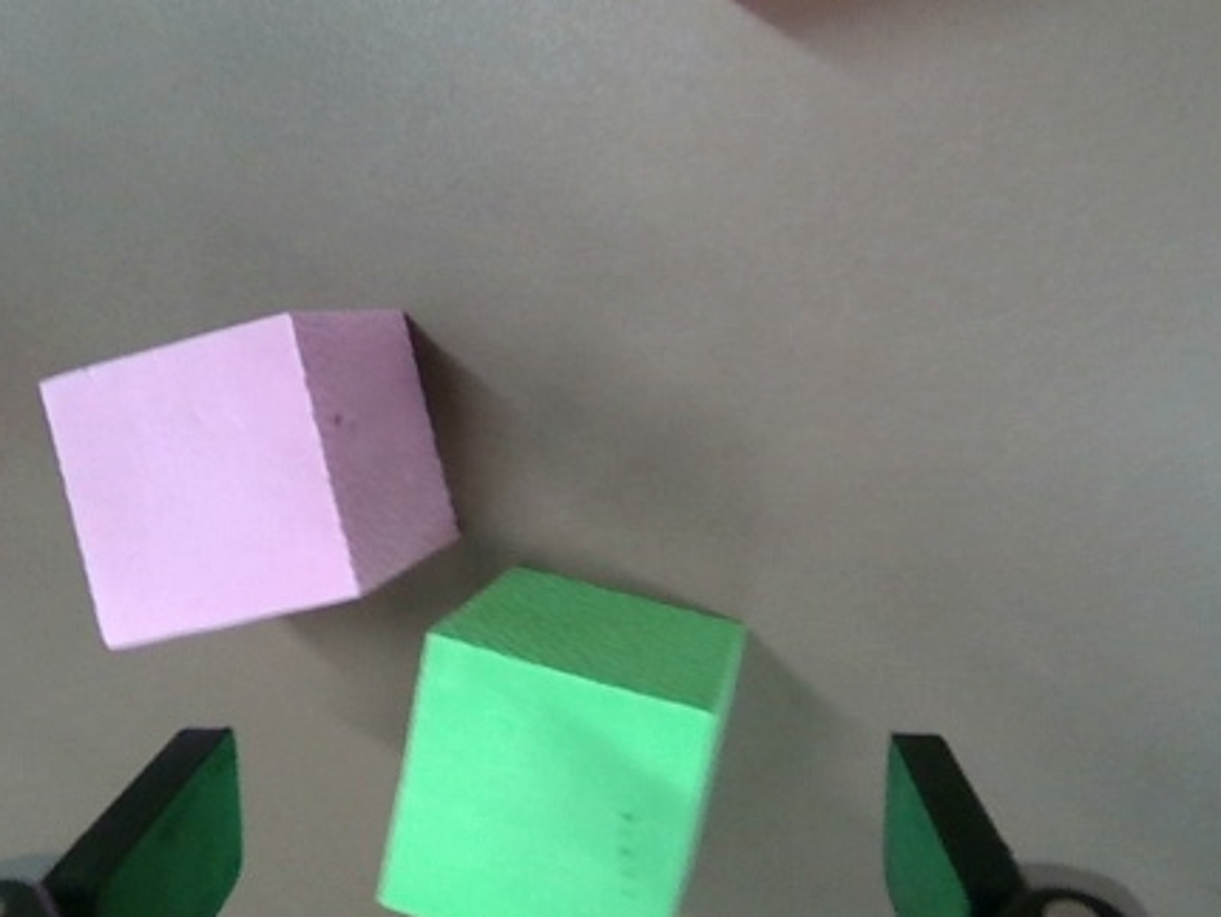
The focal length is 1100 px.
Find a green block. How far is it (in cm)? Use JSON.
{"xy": [560, 770], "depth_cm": 21.9}
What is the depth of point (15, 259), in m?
0.306
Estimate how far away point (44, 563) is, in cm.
31.2
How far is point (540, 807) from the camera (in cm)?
22.0
